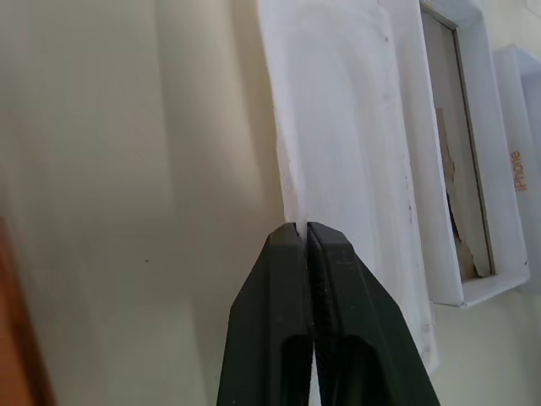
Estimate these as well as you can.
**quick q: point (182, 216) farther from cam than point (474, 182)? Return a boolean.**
false

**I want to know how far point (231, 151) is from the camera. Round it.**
12 cm

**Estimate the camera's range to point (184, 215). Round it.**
11 cm

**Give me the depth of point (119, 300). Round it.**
9 cm

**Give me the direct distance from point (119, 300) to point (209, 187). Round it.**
4 cm

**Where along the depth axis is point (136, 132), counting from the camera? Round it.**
10 cm

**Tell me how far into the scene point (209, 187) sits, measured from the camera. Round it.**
11 cm

